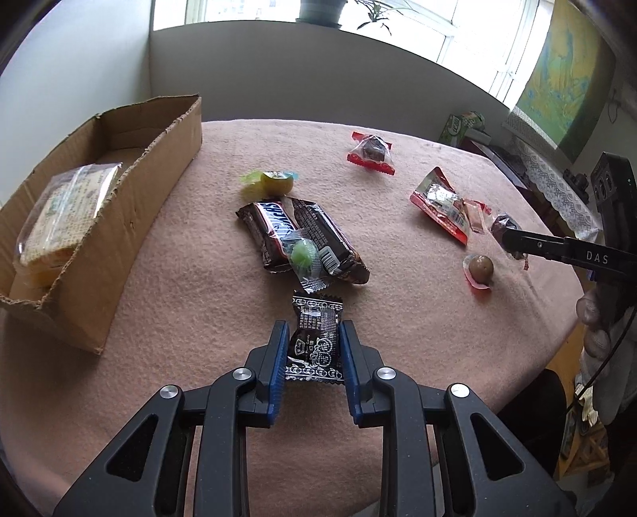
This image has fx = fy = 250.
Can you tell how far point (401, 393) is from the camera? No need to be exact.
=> about 0.07 m
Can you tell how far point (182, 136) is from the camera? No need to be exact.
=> about 0.17 m
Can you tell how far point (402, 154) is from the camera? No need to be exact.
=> about 0.32 m
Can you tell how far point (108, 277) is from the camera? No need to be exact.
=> about 0.10 m
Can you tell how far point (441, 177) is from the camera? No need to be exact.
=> about 0.27 m
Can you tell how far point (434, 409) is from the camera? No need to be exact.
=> about 0.06 m
